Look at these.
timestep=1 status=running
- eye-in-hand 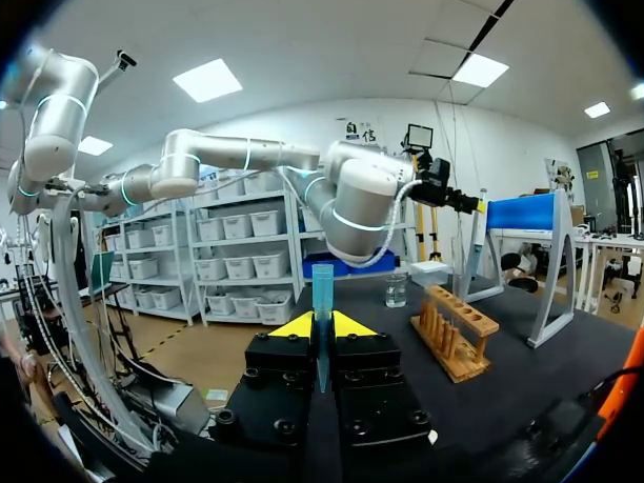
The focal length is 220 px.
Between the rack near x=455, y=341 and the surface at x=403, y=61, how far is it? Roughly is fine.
Straight-line distance, the surface at x=403, y=61 to the rack near x=455, y=341: 2.5m.

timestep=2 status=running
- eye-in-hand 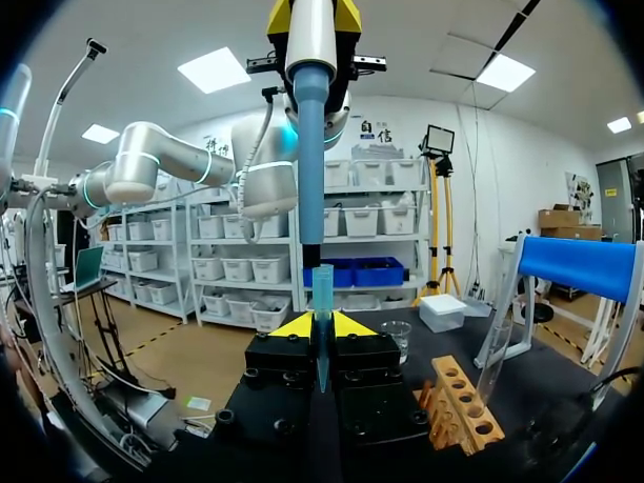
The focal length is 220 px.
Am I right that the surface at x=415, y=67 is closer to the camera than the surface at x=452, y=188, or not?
Yep.

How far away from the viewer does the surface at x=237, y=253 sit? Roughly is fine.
In this image, the depth of the surface at x=237, y=253 is roughly 2.5m.

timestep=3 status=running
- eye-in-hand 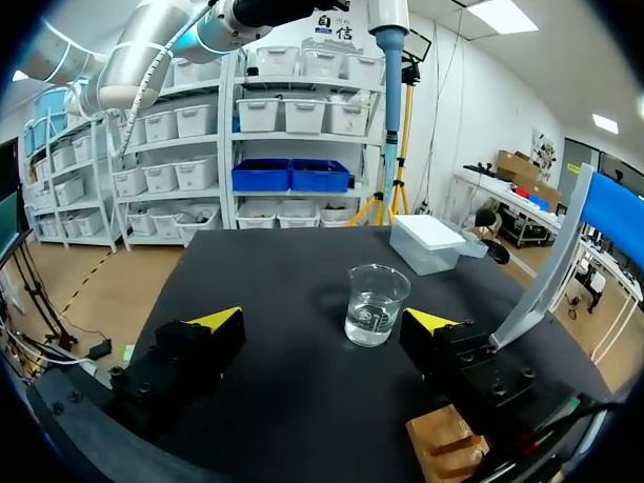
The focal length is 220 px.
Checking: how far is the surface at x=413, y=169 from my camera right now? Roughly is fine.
Seen from the camera, the surface at x=413, y=169 lies at a depth of 2.2m.

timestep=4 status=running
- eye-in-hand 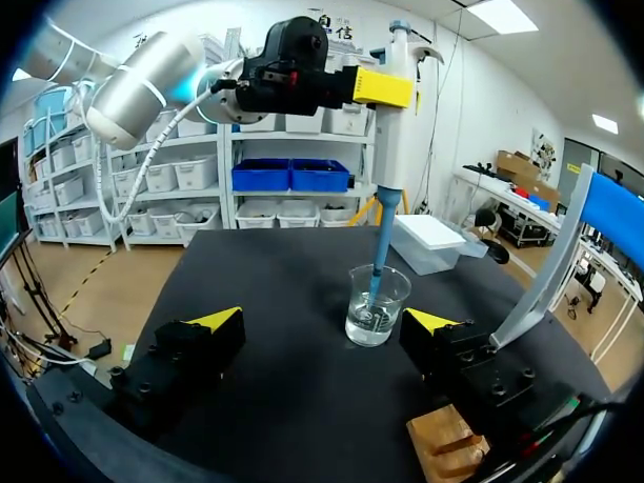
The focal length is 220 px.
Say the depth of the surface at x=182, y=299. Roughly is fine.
Measured from the camera, the surface at x=182, y=299 is 0.3m away.

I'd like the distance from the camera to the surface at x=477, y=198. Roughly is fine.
From the viewpoint of this photo, the surface at x=477, y=198 is 2.4m away.

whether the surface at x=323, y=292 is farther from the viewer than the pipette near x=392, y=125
Yep.

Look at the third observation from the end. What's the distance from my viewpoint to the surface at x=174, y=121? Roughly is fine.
Measured from the camera, the surface at x=174, y=121 is 2.3m away.

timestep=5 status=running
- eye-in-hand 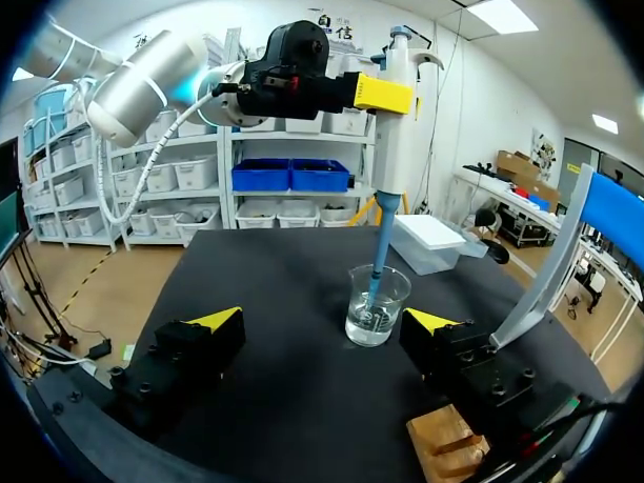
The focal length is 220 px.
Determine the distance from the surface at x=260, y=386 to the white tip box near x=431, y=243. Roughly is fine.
The direct distance between the surface at x=260, y=386 and the white tip box near x=431, y=243 works out to 0.3m.

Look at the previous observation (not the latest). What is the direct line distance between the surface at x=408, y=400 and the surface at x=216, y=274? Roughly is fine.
The surface at x=216, y=274 lies at a distance from the surface at x=408, y=400 of about 0.3m.

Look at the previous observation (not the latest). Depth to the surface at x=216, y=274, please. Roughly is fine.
The camera depth at the surface at x=216, y=274 is 0.3m.

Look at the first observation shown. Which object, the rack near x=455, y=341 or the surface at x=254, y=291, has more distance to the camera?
From the camera's viewpoint, the farther of the rack near x=455, y=341 and the surface at x=254, y=291 is the surface at x=254, y=291.

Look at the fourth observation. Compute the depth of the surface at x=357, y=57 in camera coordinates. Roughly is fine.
Along the camera's viewing axis, the surface at x=357, y=57 is 1.2m out.

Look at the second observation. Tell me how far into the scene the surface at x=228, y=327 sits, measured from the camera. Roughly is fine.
The camera depth at the surface at x=228, y=327 is 2.1m.

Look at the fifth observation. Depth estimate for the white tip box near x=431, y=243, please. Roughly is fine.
The white tip box near x=431, y=243 has a depth from the camera of 0.3m.

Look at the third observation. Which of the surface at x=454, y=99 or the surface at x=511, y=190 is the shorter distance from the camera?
Comparing the surface at x=454, y=99 and the surface at x=511, y=190, the smaller distance from the camera belongs to the surface at x=511, y=190.

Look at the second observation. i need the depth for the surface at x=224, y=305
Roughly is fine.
The distance from the camera to the surface at x=224, y=305 is 2.1m.

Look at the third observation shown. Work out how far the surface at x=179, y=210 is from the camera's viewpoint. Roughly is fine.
From the look of it, the surface at x=179, y=210 is 1.7m from the camera.

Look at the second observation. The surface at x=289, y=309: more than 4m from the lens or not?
Nope.

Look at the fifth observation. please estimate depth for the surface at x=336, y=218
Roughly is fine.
Looking through the camera, the surface at x=336, y=218 is about 2.0m away.

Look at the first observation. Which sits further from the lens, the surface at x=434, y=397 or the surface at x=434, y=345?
Of the pair the surface at x=434, y=345 and the surface at x=434, y=397, the one farther out is the surface at x=434, y=345.

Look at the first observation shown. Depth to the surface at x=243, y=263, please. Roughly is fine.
The z-distance from the camera to the surface at x=243, y=263 is 2.1m.

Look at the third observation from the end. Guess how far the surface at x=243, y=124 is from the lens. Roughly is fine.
The surface at x=243, y=124 sits 1.3m from the camera.

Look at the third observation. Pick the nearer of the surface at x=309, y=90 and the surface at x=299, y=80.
Between the surface at x=309, y=90 and the surface at x=299, y=80, the lens is nearest to the surface at x=299, y=80.

